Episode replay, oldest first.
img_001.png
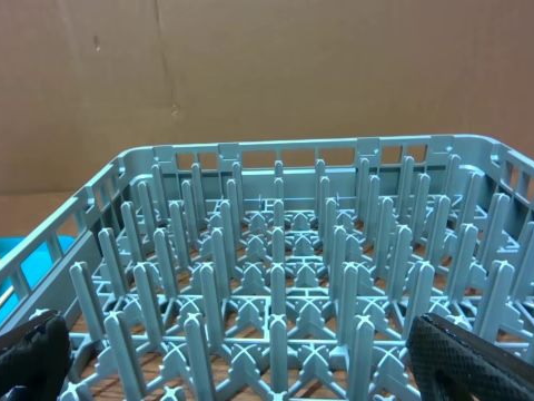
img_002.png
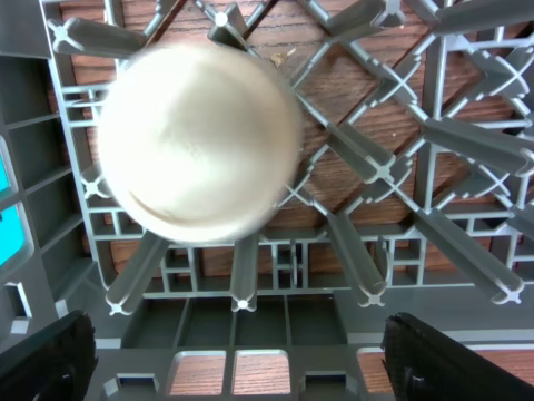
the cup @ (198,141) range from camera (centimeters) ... 9.7
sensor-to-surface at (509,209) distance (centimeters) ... 21.9
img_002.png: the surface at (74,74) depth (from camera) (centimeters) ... 19.7
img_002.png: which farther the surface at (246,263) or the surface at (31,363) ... surface at (246,263)
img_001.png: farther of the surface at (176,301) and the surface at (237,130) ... surface at (237,130)
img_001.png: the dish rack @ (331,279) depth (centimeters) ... 34.1
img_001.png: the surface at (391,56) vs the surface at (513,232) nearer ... surface at (513,232)
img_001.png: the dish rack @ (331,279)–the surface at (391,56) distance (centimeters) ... 37.2
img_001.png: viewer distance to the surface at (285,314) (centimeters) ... 32.1
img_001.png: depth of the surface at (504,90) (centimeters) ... 57.3
